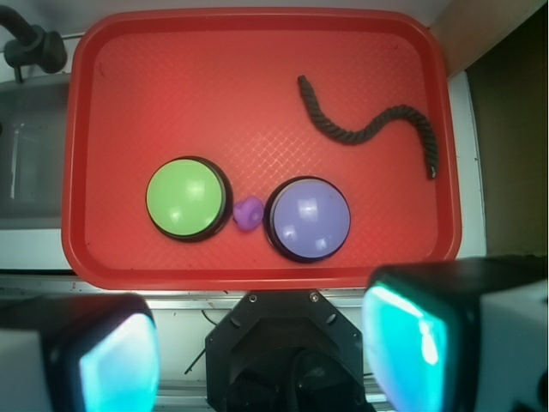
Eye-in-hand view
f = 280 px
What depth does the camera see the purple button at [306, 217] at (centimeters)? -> 28.4 centimeters.
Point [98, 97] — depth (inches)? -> 13.2 inches.
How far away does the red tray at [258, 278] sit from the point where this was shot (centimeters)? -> 30.6 centimeters.
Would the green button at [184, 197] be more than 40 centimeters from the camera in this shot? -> No.
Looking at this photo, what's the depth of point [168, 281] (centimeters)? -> 30.6 centimeters.
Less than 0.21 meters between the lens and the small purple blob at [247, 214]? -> No.
